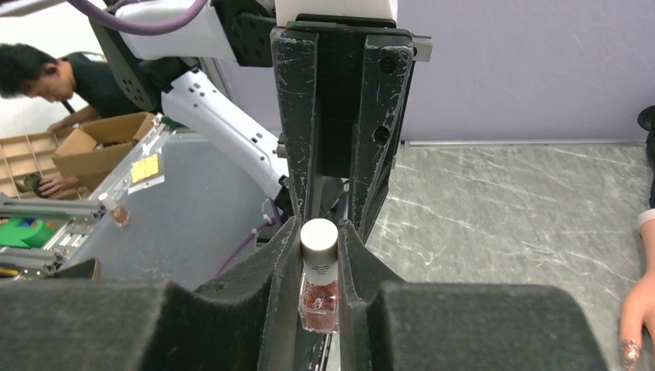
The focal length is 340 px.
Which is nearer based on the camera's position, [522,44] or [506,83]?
[522,44]

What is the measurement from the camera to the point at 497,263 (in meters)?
0.464

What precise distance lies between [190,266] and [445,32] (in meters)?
0.575

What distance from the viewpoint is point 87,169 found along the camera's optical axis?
1.345 metres

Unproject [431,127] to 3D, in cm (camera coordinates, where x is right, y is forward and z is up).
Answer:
(20.3, 69.5, 11.6)

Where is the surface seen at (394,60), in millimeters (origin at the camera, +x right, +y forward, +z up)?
(27, 149, 55)

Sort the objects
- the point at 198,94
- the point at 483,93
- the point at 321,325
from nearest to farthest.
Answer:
the point at 321,325 < the point at 198,94 < the point at 483,93

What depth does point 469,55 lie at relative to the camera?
58.0 centimetres

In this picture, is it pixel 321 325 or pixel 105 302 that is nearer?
pixel 105 302

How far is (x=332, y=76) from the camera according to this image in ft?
0.560

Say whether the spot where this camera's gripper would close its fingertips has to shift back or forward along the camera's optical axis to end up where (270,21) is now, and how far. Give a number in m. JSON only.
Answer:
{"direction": "forward", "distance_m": 0.118}

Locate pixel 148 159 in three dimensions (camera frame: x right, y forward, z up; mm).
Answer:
(-438, 789, 58)

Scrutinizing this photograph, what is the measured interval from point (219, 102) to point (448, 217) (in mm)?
380

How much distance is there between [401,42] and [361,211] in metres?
0.080

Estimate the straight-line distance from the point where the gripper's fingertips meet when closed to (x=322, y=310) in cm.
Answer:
4.5

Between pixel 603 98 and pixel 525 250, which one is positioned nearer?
pixel 525 250

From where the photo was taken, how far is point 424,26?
562mm

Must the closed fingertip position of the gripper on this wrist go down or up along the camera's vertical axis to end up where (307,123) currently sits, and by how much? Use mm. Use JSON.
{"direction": "up", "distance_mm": 49}

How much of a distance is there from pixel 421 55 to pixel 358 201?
0.077 meters

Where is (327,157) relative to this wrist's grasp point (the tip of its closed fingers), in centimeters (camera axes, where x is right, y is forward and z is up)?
(0.2, 5.2, 3.5)

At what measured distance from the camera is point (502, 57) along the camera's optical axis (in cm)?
57.3

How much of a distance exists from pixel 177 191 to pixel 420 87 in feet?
1.734

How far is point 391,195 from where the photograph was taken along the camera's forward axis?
58.7 cm

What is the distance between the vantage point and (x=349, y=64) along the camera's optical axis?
165 mm

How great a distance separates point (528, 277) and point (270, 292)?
472mm

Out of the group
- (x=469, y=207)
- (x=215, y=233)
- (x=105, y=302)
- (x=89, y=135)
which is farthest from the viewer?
(x=89, y=135)

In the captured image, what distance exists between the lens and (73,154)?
4.252 ft
